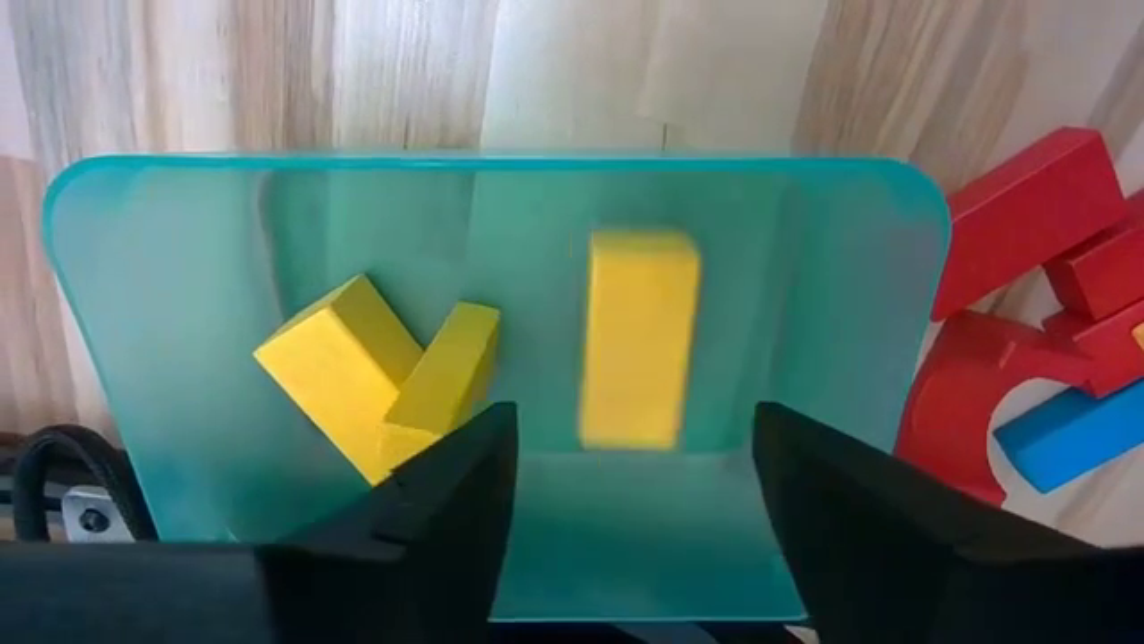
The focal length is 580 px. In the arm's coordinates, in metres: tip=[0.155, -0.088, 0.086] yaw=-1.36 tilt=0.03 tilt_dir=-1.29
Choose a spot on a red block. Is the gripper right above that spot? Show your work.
Red block: pixel (1046, 199)
Where the gripper would land: (609, 336)
Offset right in the image ≈ 0.128 m
Offset up in the image ≈ 0.033 m
Image right, in the arm's axes = (cos(yaw), sin(yaw)) = (cos(-1.36), sin(-1.36)) = (0.209, -0.978)
Image up, in the arm's axes = (-sin(yaw), cos(yaw)) = (0.978, 0.209)
Move = offset right * image right + offset up * image up = 0.128 * (0.209, -0.978) + 0.033 * (0.978, 0.209) = (0.059, -0.118) m
New position = tip + move = (0.155, -0.088) + (0.059, -0.118) = (0.214, -0.206) m
Distance to move = sqrt(0.059^2 + (-0.118)^2) = 0.132 m
Lined up (within 0.02 m)? 0.132 >= 0.02, so no
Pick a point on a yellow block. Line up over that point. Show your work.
Yellow block: pixel (646, 262)
Where the gripper would land: (609, 336)
Offset right in the image ≈ 0.009 m
Offset up in the image ≈ 0.021 m
Image right, in the arm's axes = (cos(yaw), sin(yaw)) = (cos(-1.36), sin(-1.36)) = (0.209, -0.978)
Image up, in the arm's axes = (-sin(yaw), cos(yaw)) = (0.978, 0.209)
Move = offset right * image right + offset up * image up = 0.009 * (0.209, -0.978) + 0.021 * (0.978, 0.209) = (0.022, -0.004) m
New position = tip + move = (0.155, -0.088) + (0.022, -0.004) = (0.177, -0.092) m
Distance to move = sqrt(0.022^2 + (-0.004)^2) = 0.022 m
Lined up before moving (within 0.02 m)? 0.022 >= 0.02, so no
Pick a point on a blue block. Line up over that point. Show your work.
Blue block: pixel (1078, 430)
Where the gripper would land: (609, 336)
Offset right in the image ≈ 0.164 m
Offset up in the image ≈ -0.045 m
Image right, in the arm's axes = (cos(yaw), sin(yaw)) = (cos(-1.36), sin(-1.36)) = (0.209, -0.978)
Image up, in the arm's axes = (-sin(yaw), cos(yaw)) = (0.978, 0.209)
Move = offset right * image right + offset up * image up = 0.164 * (0.209, -0.978) + (-0.045) * (0.978, 0.209) = (-0.010, -0.170) m
New position = tip + move = (0.155, -0.088) + (-0.010, -0.170) = (0.145, -0.258) m
Distance to move = sqrt((-0.010)^2 + (-0.170)^2) = 0.170 m
Lined up before moving (within 0.02 m)? 0.170 >= 0.02, so no
